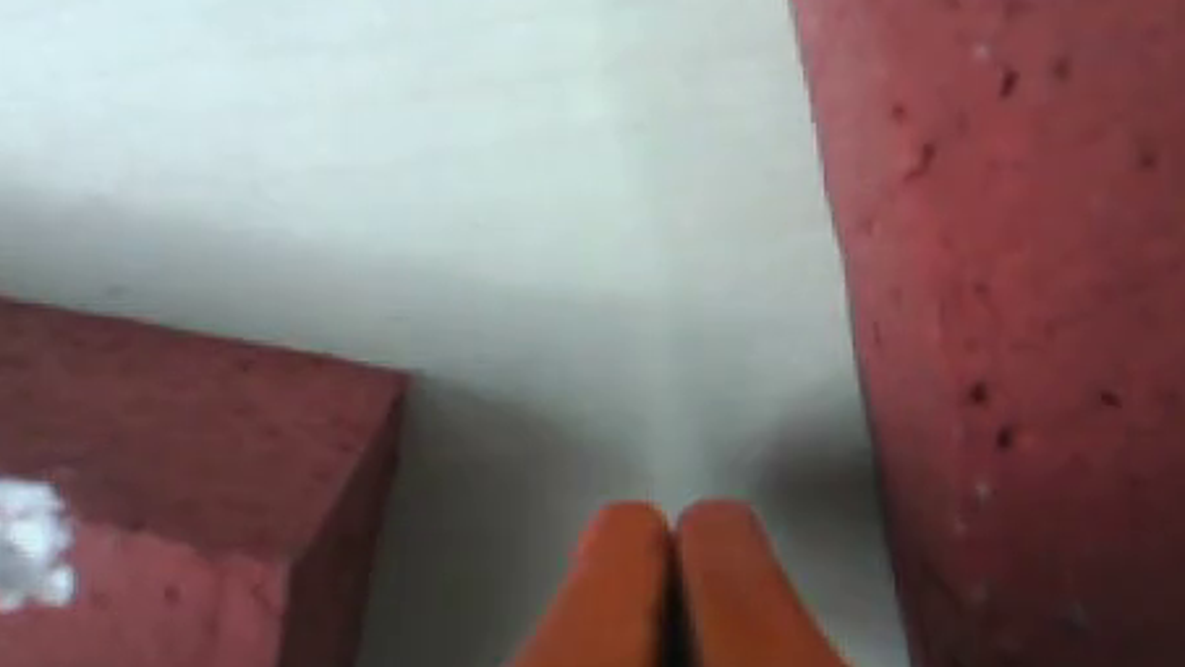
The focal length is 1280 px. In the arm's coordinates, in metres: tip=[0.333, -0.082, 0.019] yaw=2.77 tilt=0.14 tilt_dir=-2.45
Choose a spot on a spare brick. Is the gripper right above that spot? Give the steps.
Spare brick: at (90, 561)
Where the gripper would land: (654, 484)
Gap right in the picture ≈ -0.045 m
Gap up in the picture ≈ 0.015 m (measured in the arm's xy plane; from this camera angle, the point appears below the landing spot)
Picture right, in the arm's axes = (cos(yaw), sin(yaw)) = (cos(2.77), sin(2.77)) = (-0.932, 0.363)
Picture up, in the arm's axes = (-sin(yaw), cos(yaw)) = (-0.363, -0.932)
Move = gap right × picture right + gap up × picture up = -0.045 × (-0.932, 0.363) + 0.015 × (-0.363, -0.932) = (0.036, -0.030) m
Target = tip + move = (0.333, -0.082) + (0.036, -0.030) = (0.369, -0.112) m
Distance to move = √(0.036² + (-0.030)²) = 0.047 m
Lined up (within 0.02 m)? 0.047 ≥ 0.02, so no
